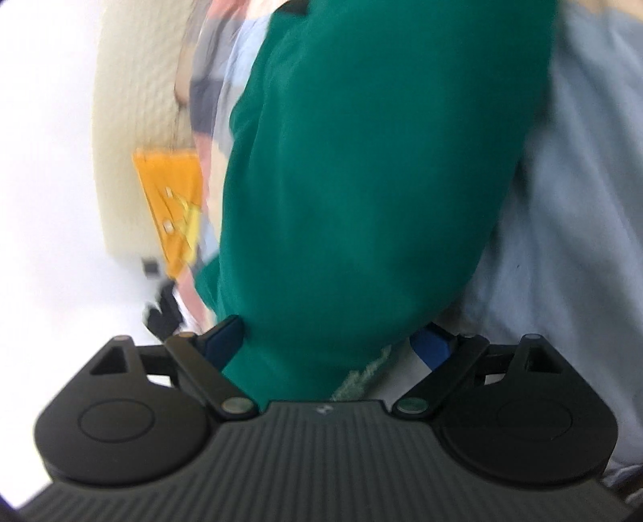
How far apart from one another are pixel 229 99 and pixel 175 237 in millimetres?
724

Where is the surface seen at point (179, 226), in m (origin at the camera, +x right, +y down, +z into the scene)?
(-0.583, -0.089, 1.064)

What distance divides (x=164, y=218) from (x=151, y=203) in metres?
0.081

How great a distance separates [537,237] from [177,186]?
109.8 cm

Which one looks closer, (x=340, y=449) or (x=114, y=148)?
(x=340, y=449)

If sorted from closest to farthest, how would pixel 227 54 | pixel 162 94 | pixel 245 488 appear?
1. pixel 245 488
2. pixel 227 54
3. pixel 162 94

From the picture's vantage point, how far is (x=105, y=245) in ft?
3.875

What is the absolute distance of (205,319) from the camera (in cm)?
104.1

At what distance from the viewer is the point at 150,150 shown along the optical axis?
0.980m

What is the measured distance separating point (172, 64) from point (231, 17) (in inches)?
17.14

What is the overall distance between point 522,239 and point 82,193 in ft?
5.045

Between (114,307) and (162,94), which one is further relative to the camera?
(114,307)

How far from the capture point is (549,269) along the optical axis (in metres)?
0.086

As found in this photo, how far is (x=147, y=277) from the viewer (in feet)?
5.002

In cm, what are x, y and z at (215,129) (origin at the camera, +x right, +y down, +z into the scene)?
(-28.8, -30.6, 68.0)

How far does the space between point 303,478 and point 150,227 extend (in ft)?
4.688

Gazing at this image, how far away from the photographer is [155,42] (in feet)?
2.359

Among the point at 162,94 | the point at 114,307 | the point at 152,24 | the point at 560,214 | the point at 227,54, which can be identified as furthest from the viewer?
the point at 114,307

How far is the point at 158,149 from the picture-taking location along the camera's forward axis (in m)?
0.991

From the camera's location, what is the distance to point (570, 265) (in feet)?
0.254

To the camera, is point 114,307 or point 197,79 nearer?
point 197,79

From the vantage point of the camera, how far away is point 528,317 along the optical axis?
0.094 metres

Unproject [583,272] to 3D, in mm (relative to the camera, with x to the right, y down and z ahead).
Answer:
(86, 8, 73)
